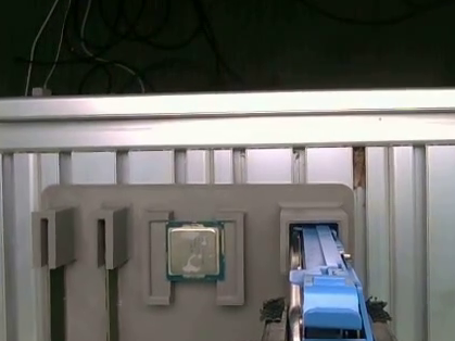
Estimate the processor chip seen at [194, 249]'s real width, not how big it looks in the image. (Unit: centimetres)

3.6 cm

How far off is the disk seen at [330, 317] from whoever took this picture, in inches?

5.2 in

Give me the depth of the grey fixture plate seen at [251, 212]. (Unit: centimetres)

27.9 cm

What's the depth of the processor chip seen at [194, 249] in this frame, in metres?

0.268 m

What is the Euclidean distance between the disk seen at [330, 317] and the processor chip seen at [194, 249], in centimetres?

15.4 cm

